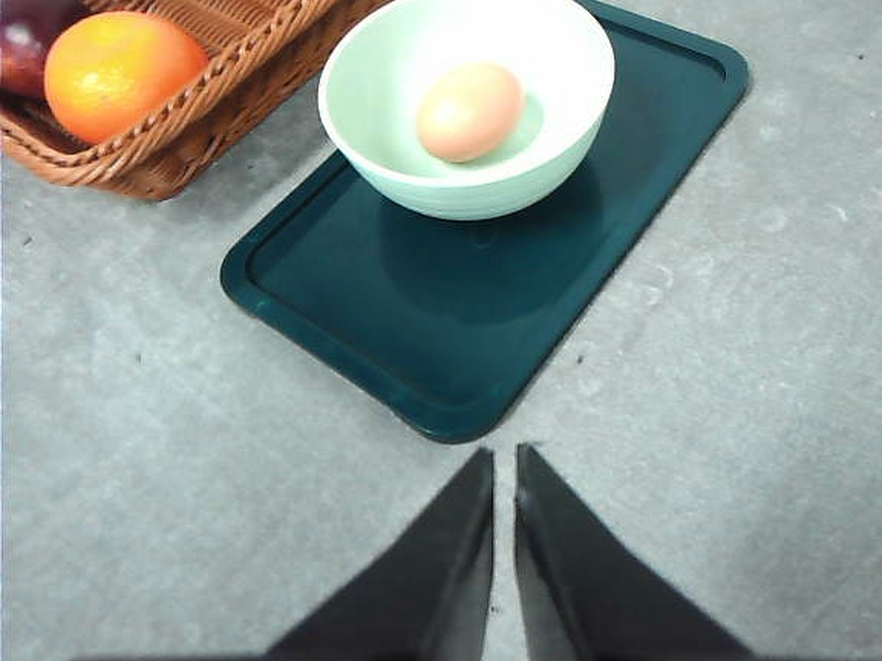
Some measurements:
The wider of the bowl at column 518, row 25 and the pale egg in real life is the bowl.
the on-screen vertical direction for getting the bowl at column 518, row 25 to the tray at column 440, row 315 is down
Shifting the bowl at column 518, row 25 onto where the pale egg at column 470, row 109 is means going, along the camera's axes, 1 inch left, 2 inches down and 1 inch back.
